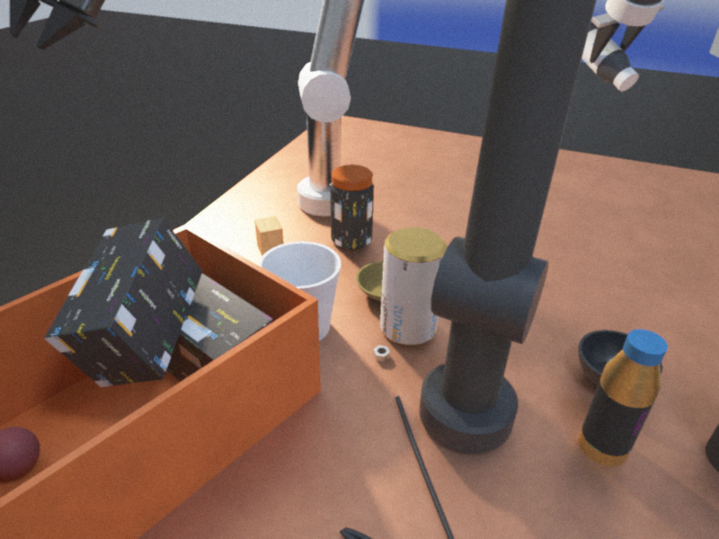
Operator: Which is at a greater distance from the camera, the bottle @ (623, 399) or the can @ (410, 285)?
a) the can b) the bottle
Robot: a
Operator: Which is at a greater distance from the camera, the jar @ (351, 206) or the box @ (128, 305)?
a) the box b) the jar
Robot: b
Operator: Which is at a greater distance from the camera, the spot at pixel (288, 277) or the spot at pixel (181, 397)?
a) the spot at pixel (288, 277) b) the spot at pixel (181, 397)
Robot: a
Operator: Which is at a greater distance from the camera, the spot at pixel (430, 381) or the spot at pixel (652, 381)?
a) the spot at pixel (652, 381) b) the spot at pixel (430, 381)
Robot: b
Operator: Which is at a greater distance from the camera, the spot at pixel (501, 366) or the spot at pixel (171, 163)?
a) the spot at pixel (501, 366) b) the spot at pixel (171, 163)
Robot: b
